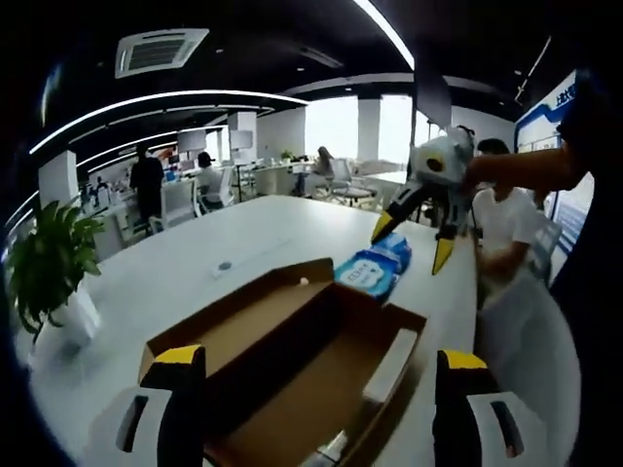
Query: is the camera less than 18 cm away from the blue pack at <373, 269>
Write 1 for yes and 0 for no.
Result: 0
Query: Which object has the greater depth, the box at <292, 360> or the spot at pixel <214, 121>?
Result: the spot at pixel <214, 121>
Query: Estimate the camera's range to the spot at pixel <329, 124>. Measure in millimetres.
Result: 4258 mm
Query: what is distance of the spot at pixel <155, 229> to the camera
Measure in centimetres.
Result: 164.9 cm
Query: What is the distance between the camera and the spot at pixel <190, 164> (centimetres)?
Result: 245.7 cm
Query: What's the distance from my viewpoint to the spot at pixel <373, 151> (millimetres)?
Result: 4021 mm
